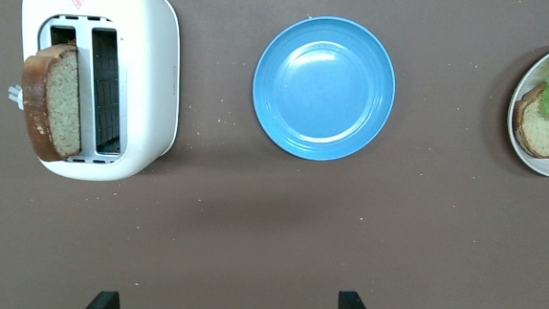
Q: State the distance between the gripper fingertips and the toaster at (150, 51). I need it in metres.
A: approximately 0.297 metres
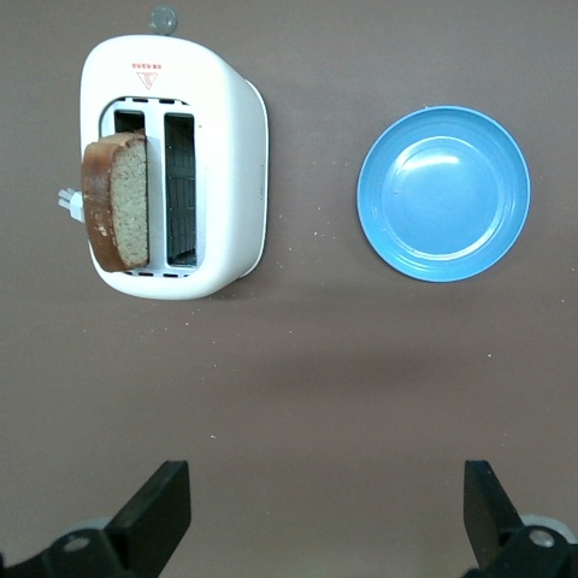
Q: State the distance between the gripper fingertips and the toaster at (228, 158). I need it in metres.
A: approximately 0.310 metres
